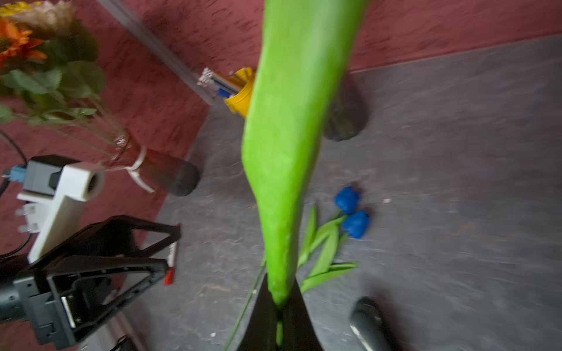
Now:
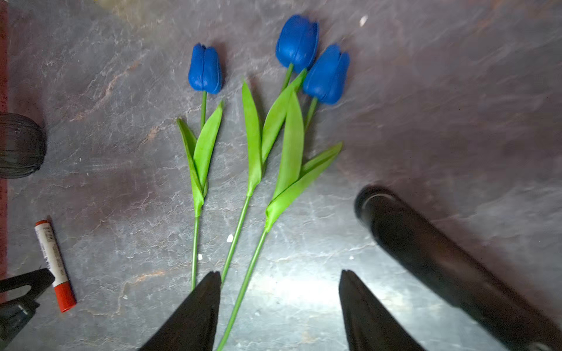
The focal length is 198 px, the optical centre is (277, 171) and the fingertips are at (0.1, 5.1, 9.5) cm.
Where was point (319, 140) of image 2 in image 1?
[345, 255]
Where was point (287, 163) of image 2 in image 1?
[322, 260]
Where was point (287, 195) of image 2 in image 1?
[316, 278]
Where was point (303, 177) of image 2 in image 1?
[329, 272]
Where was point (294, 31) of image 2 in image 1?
[345, 195]
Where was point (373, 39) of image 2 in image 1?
[390, 213]
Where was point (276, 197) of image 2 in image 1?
[310, 277]
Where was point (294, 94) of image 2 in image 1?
[336, 225]
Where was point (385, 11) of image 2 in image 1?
[400, 201]
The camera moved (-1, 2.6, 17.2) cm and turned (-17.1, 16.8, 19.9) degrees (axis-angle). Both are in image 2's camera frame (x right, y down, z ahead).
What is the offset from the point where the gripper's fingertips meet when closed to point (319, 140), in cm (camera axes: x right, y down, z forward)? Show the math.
In image 1: (345, 255)
Lens distortion: small, but non-square pixels can throw off triangulation
Depth ≈ 19.1 cm
Right of the camera ≈ 4.1 cm
Down from the camera ≈ -2.8 cm
From the fingertips = (right, down, depth) - fingertips = (4.1, -2.8, 19.1) - (0.1, 5.1, 9.5) = (4.0, -7.9, 9.6) cm
If I closed now, would that point be between the fingertips? no
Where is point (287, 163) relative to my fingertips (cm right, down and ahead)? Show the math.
In image 1: (322, 260)
Lens distortion: small, but non-square pixels can throw off triangulation
Depth ≈ 18.0 cm
Right of the camera = (x - centre x) * depth / focal length = (287 - 277) * 18.0 / 198 = 0.9 cm
Down from the camera = (y - centre y) * depth / focal length = (163 - 171) * 18.0 / 198 = -0.7 cm
From the fingertips = (right, down, depth) - fingertips = (0.9, -0.7, 18.0) - (0.1, 5.1, 9.5) = (0.8, -5.8, 8.5) cm
If I closed now, would that point be between the fingertips? no
